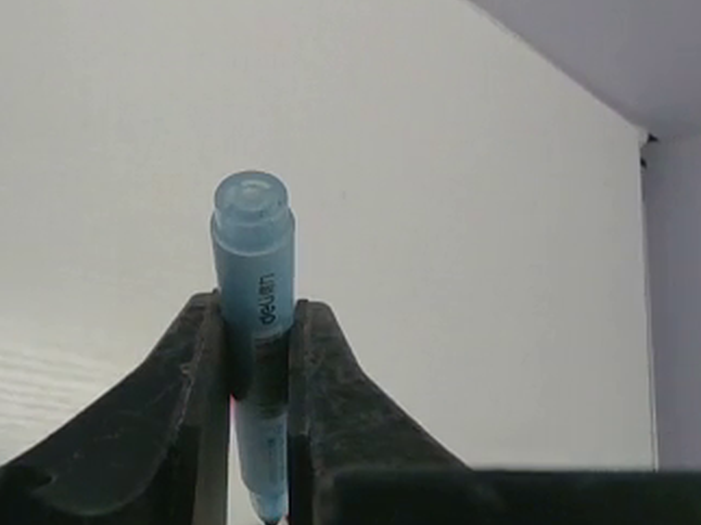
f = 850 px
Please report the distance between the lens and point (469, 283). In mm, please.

Roughly 616 millimeters from the viewpoint.

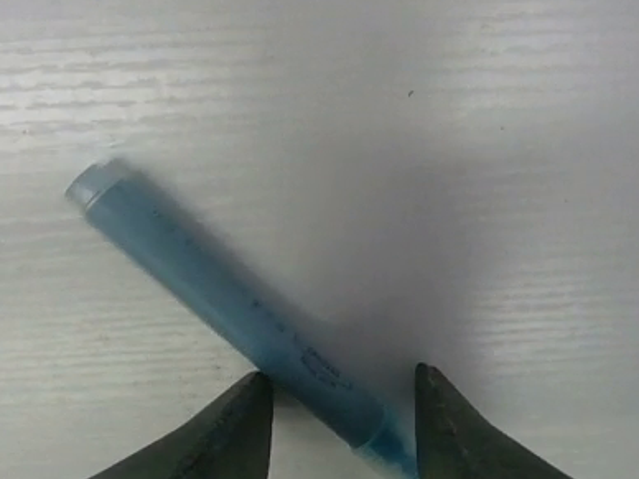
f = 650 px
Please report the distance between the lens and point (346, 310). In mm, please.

Roughly 144 millimeters from the viewpoint.

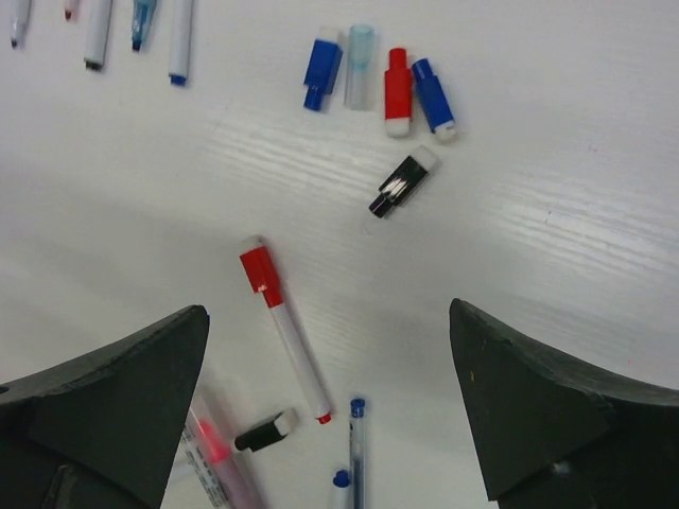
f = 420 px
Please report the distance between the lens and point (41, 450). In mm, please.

Roughly 67 millimeters from the viewpoint.

